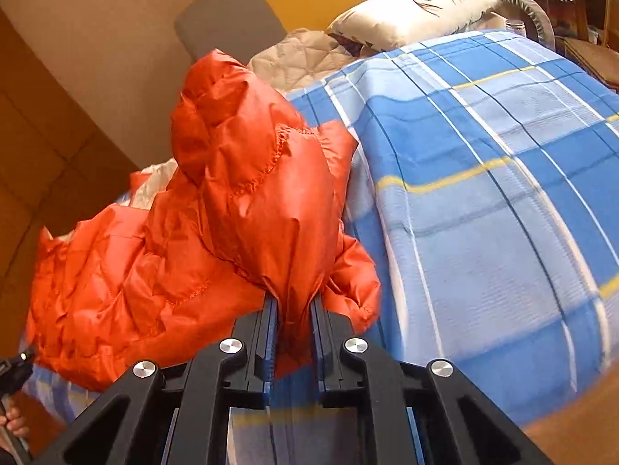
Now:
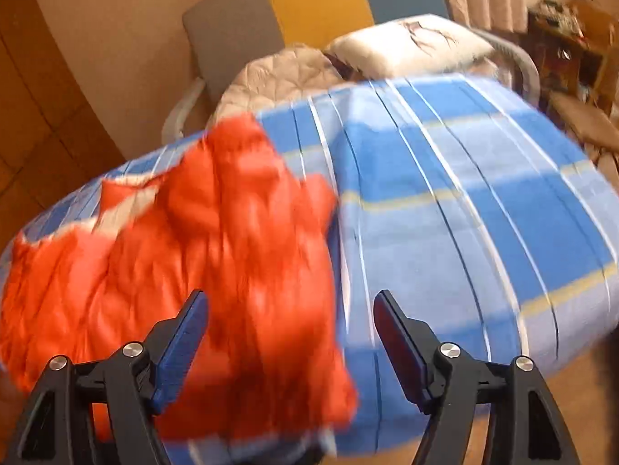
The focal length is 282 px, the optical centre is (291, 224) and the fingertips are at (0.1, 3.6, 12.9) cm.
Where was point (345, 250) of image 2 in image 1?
[394, 246]
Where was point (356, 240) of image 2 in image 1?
[406, 231]
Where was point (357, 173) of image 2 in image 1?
[393, 153]
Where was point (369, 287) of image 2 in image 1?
[429, 289]
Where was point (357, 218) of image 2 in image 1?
[403, 205]
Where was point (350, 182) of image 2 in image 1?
[386, 164]
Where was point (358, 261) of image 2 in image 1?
[412, 255]
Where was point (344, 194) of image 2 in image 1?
[382, 179]
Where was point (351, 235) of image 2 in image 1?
[399, 225]
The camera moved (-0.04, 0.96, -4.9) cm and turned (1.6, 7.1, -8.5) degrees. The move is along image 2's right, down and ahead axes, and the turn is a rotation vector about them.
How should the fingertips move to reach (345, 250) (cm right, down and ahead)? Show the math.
In image 1: (394, 246)
Lens distortion: too large to triangulate
Depth by eye ≈ 26.4 cm
Right of the camera = (x - centre x) * depth / focal length = (345 - 291) * 26.4 / 282 = 5.1 cm
Down from the camera = (y - centre y) * depth / focal length = (250 - 224) * 26.4 / 282 = 2.4 cm
From the fingertips = (right, down, depth) - fingertips = (5.1, 2.4, 26.4) - (0.1, 3.6, 12.9) = (5.0, -1.2, 13.5) cm
Between the fingers? no
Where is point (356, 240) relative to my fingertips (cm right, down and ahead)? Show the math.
In image 1: (406, 231)
Lens distortion: too large to triangulate
Depth by eye ≈ 27.0 cm
Right of the camera = (x - centre x) * depth / focal length = (356 - 291) * 27.0 / 282 = 6.2 cm
Down from the camera = (y - centre y) * depth / focal length = (240 - 224) * 27.0 / 282 = 1.5 cm
From the fingertips = (right, down, depth) - fingertips = (6.2, 1.5, 27.0) - (0.1, 3.6, 12.9) = (6.1, -2.1, 14.1) cm
Between the fingers? no
